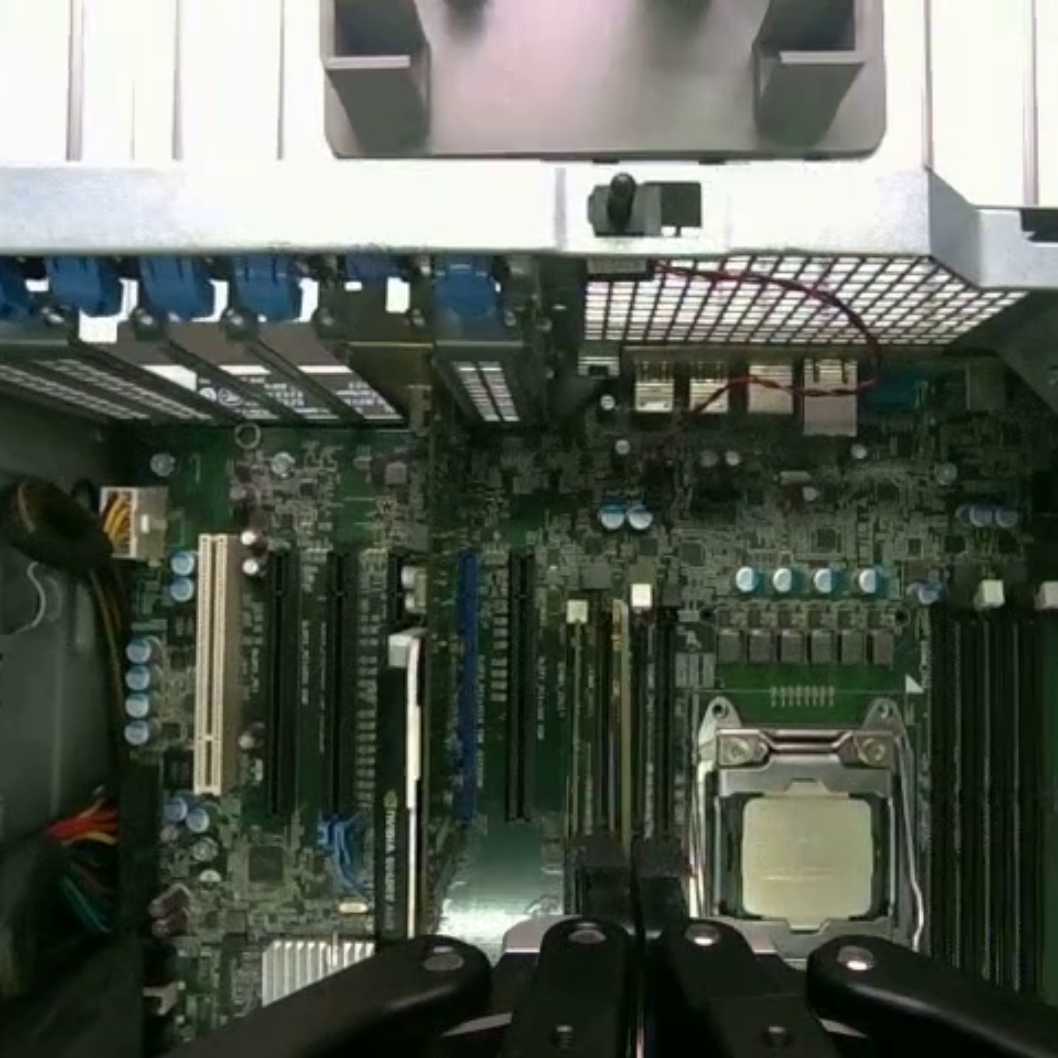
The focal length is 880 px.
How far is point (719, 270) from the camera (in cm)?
19.9
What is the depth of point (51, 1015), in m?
0.226
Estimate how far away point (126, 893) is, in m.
0.274
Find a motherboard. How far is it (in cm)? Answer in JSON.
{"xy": [439, 651], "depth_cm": 23.8}
